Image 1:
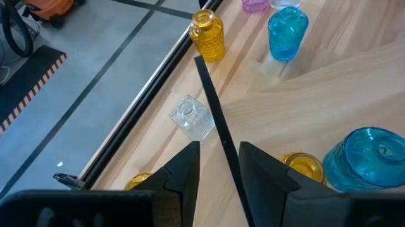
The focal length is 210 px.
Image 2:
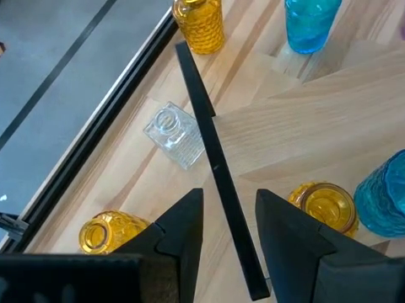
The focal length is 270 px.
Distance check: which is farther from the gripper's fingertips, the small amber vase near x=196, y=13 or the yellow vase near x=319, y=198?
the small amber vase
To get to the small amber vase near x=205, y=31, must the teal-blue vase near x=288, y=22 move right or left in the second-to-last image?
left
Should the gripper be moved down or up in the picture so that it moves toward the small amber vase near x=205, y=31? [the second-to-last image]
up
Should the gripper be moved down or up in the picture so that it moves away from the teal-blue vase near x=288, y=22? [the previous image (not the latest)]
down
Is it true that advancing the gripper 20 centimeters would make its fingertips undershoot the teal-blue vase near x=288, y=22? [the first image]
yes
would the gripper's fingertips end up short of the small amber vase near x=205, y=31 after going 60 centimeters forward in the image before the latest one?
no
